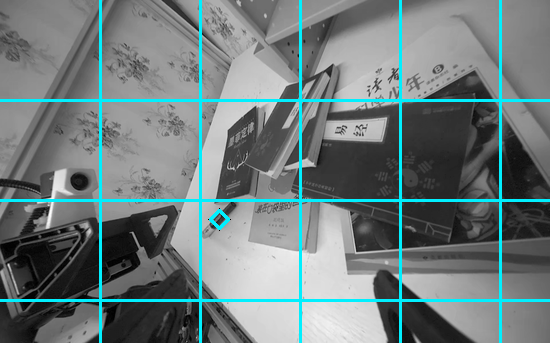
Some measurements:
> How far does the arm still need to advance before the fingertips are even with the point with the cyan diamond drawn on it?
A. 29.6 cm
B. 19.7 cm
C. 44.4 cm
A
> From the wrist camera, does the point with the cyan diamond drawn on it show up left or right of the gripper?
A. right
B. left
B
